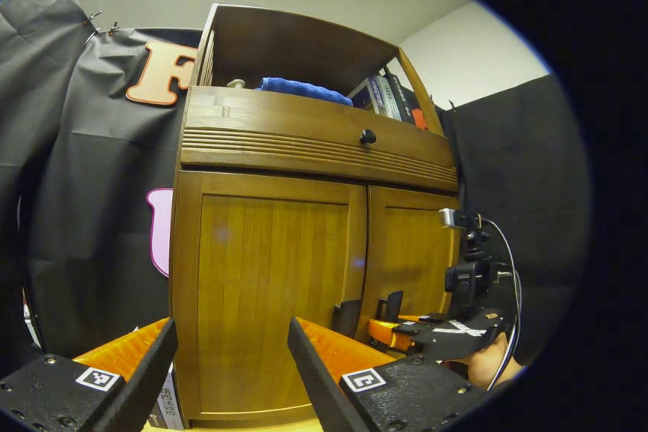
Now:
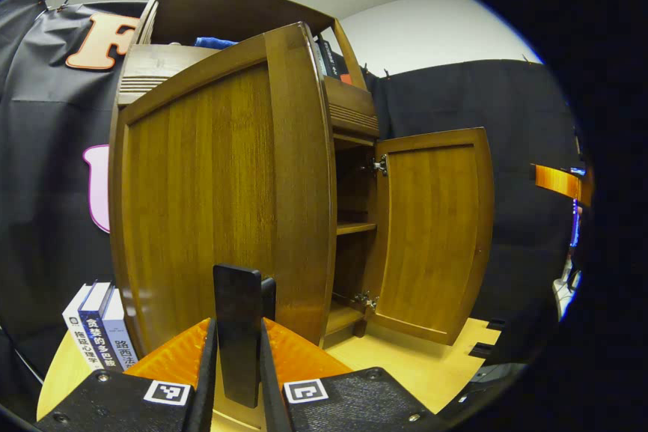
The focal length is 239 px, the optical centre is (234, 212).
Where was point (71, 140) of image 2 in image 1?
[134, 180]
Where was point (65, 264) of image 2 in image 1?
[120, 303]
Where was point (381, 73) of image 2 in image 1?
[446, 105]
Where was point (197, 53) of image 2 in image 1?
[264, 99]
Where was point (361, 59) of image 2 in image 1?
[430, 92]
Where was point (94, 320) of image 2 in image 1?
hidden
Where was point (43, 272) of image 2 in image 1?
[95, 307]
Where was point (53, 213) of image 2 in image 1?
[112, 253]
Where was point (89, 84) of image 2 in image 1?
[151, 120]
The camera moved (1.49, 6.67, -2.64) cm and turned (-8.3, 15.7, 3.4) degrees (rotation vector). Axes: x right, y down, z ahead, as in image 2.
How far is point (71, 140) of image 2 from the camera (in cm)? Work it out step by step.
Same point in image 1: (134, 180)
Lens distortion: too large to triangulate
Depth ≈ 51.7 cm
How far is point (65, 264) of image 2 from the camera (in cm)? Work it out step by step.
Same point in image 1: (120, 303)
Lens distortion: too large to triangulate
Depth ≈ 53.6 cm
